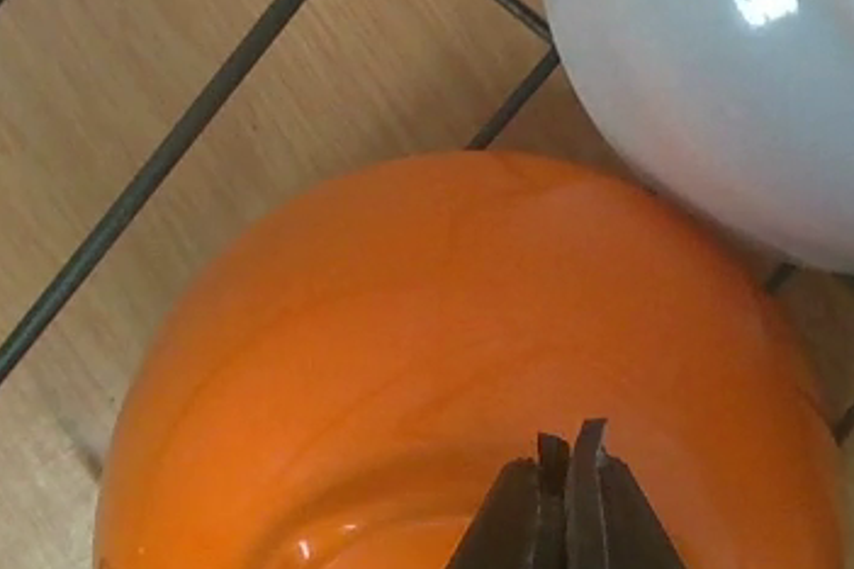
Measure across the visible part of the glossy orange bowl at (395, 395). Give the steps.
Physical size ≈ 9.9 cm
Opposite edges: (109, 471), (825, 427)
Size in pixels = sqrt((825 - 109)^2 + (471 - 427)^2) = 717 px
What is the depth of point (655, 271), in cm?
13.1
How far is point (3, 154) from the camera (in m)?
0.180
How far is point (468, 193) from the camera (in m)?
0.137
